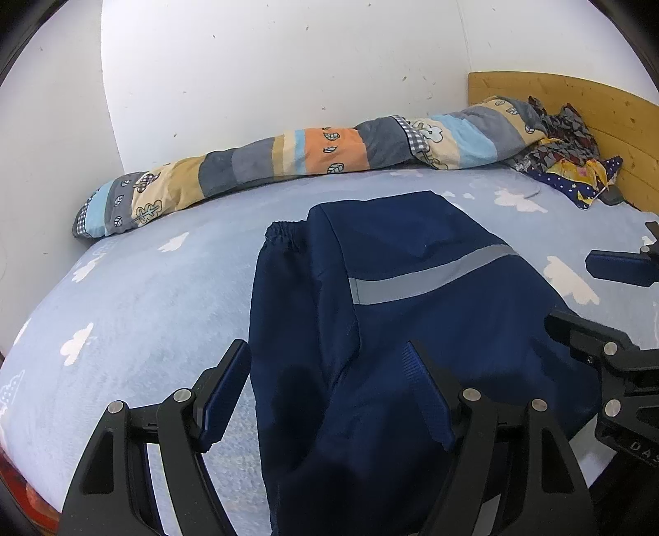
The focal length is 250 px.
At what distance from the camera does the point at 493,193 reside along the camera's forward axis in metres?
0.457

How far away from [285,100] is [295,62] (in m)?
0.207

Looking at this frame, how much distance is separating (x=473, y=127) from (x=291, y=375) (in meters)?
0.877

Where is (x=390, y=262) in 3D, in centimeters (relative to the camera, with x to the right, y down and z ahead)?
(5.9, -1.3, 23.2)

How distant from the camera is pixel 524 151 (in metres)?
0.571

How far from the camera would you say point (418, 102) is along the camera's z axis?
104.9 centimetres

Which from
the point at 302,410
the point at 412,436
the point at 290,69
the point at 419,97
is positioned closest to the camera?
the point at 412,436

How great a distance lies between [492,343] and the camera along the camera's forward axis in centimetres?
14.3

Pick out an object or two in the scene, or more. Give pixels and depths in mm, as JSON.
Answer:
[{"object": "navy blue jacket", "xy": [433, 313], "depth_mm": 176}, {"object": "elastic cuff", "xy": [284, 233], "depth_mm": 275}, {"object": "rolled patchwork quilt", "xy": [313, 153], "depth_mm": 644}, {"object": "light blue cloud-print sheet", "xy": [136, 297], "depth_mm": 328}]

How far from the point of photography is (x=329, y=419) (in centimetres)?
12.8

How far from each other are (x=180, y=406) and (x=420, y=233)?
26.9 cm

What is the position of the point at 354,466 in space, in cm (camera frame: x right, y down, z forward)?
(1.3, 9.7, 10.1)

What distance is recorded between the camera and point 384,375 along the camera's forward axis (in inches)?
5.64

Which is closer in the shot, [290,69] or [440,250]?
[440,250]

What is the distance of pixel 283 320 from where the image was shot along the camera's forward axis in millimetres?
191

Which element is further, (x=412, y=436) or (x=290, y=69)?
(x=290, y=69)

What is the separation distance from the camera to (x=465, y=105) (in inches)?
41.57

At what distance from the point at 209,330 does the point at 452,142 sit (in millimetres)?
767
